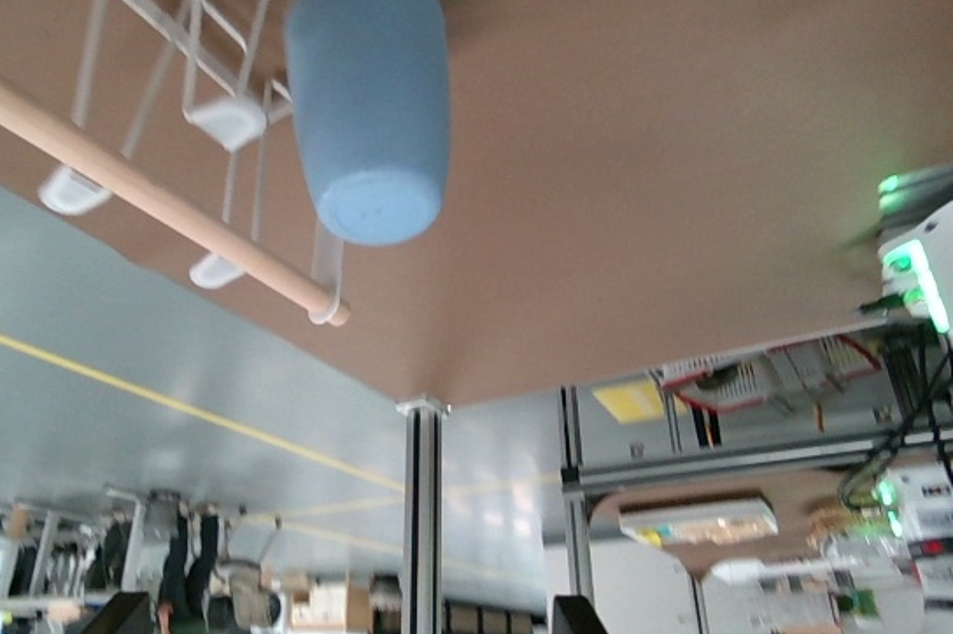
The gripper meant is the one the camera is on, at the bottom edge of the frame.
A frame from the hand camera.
The distance from the gripper fingertips to the cup seen at (370, 95) is what? Roughly is fine. 20 centimetres
